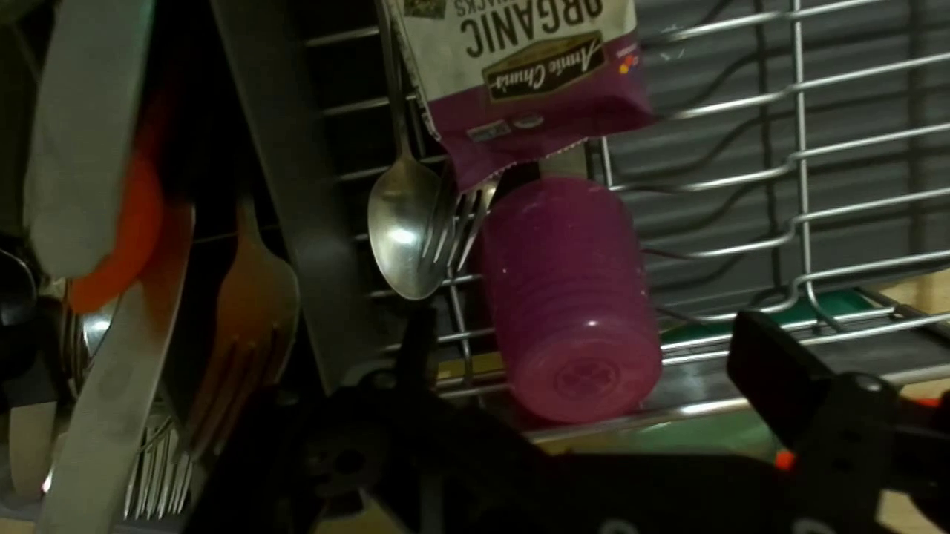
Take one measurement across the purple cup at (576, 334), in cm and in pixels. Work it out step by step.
Real size: about 10.0 cm
Opposite edges: (541, 179), (596, 419)
Apparent size = sqrt((596 - 541)^2 + (419 - 179)^2) = 246 px
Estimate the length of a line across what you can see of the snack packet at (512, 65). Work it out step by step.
Real size: about 8.2 cm
Opposite edges: (419, 97), (635, 25)
Apparent size = sqrt((635 - 419)^2 + (97 - 25)^2) = 228 px
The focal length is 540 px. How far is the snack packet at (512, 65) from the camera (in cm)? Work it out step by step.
Distance = focal length * real size / apparent size = 540 * 8.2 / 228 = 19.4 cm
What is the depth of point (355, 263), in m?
0.266
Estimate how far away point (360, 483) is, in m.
0.116
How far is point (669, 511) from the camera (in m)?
0.083
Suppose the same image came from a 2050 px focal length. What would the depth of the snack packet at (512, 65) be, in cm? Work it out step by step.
Distance = focal length * real size / apparent size = 2050 * 8.2 / 228 = 73.7 cm
